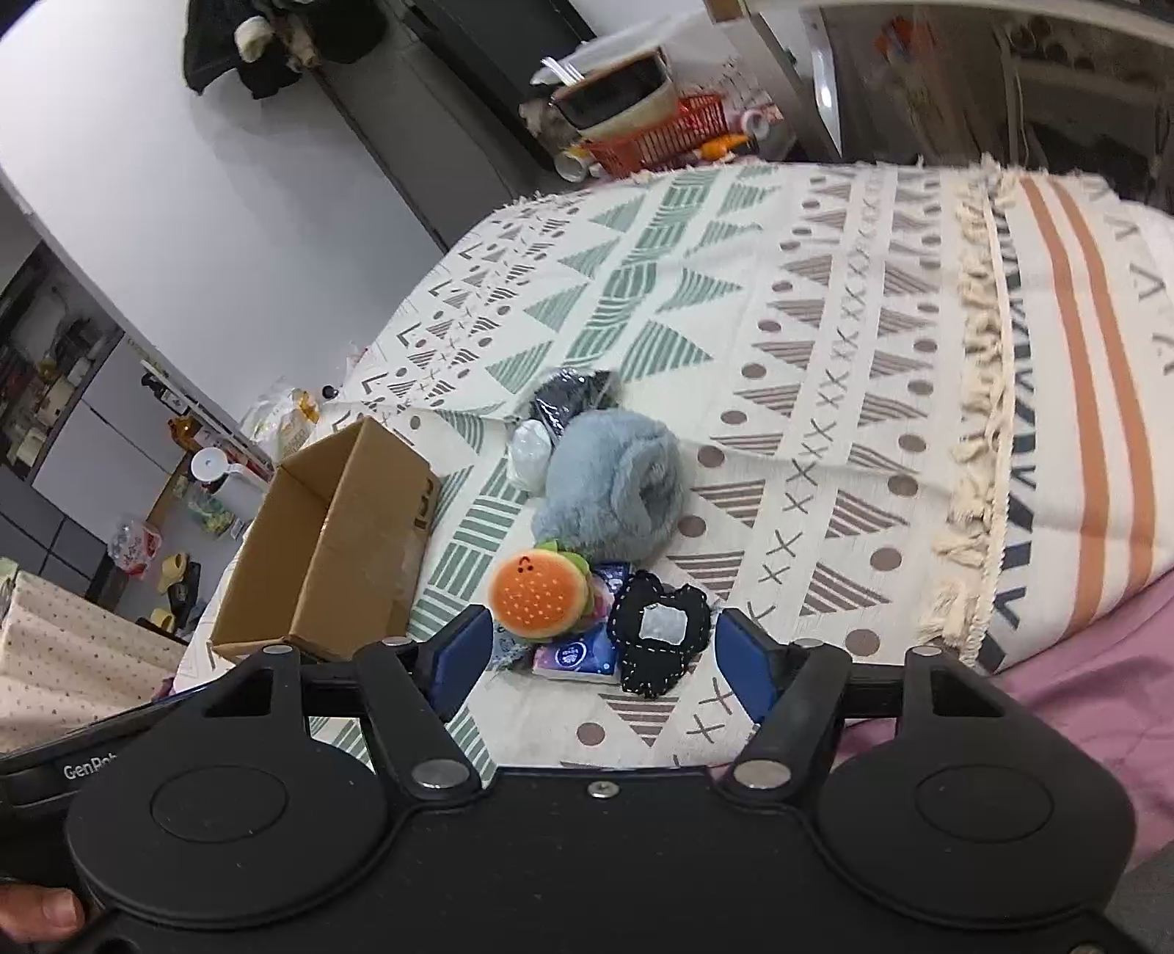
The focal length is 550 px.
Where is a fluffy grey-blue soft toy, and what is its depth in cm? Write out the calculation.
Position in the image: (613, 501)
Edge pixels: (594, 561), (636, 413)
Size in the image = sqrt((636 - 594)^2 + (561 - 413)^2) = 154 px
True size: about 8.7 cm
Distance from the camera = focal length * true size / size in the image = 550 * 8.7 / 154 = 31.1 cm
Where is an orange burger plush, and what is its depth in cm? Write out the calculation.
Position in the image: (540, 594)
Edge pixels: (521, 553), (561, 633)
Size in the image = sqrt((561 - 521)^2 + (633 - 553)^2) = 89 px
True size: about 4.8 cm
Distance from the camera = focal length * true size / size in the image = 550 * 4.8 / 89 = 29.7 cm
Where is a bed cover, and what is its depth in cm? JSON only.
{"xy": [907, 379], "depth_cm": 32.2}
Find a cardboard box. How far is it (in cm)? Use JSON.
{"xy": [328, 564], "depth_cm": 33.9}
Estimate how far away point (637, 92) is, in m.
0.57
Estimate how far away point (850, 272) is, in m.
0.39
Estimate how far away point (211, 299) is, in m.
1.17
